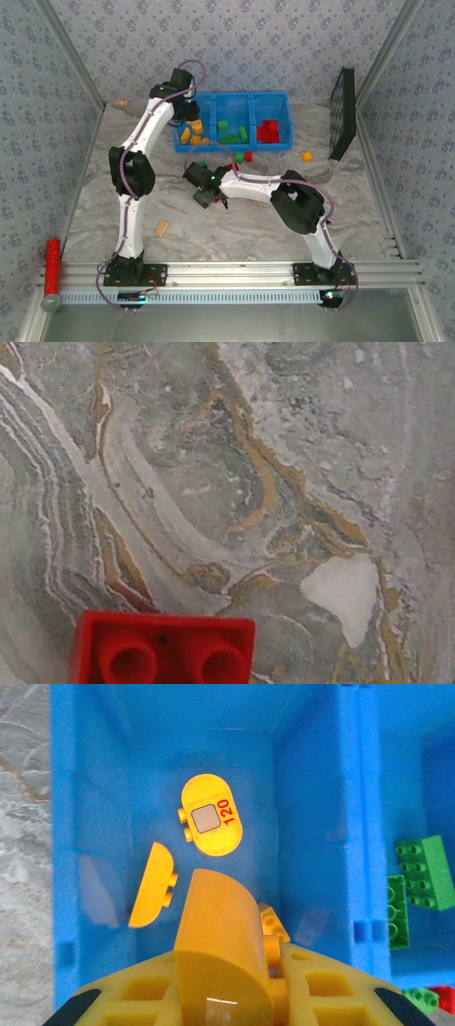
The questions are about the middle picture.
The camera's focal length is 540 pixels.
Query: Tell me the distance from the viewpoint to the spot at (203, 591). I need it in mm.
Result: The picture puts the spot at (203, 591) at a depth of 118 mm.
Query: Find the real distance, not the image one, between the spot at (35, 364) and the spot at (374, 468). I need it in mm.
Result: The spot at (374, 468) lies at a distance from the spot at (35, 364) of about 79 mm.
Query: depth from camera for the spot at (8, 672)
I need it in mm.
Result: In camera coordinates, the spot at (8, 672) has a depth of 104 mm.
